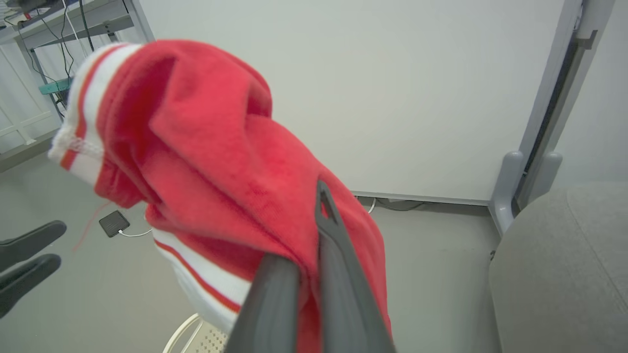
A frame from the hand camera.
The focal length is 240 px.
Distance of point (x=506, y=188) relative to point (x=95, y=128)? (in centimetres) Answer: Somewhere around 79.5cm.
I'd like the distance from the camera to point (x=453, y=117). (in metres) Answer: About 0.558m from the camera.
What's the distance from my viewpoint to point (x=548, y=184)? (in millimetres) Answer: Point (x=548, y=184) sits about 569mm away.
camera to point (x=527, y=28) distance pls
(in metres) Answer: It's about 0.423m away.
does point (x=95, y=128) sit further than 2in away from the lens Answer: Yes
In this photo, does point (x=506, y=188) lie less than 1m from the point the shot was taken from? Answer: Yes
